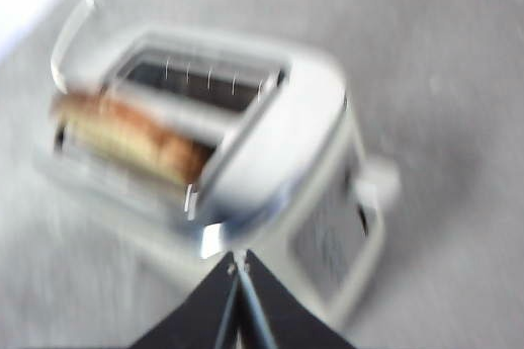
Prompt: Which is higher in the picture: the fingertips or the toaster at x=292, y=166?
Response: The toaster at x=292, y=166

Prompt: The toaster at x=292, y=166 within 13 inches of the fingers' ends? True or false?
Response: True

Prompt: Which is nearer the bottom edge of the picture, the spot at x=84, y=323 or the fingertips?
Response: The spot at x=84, y=323

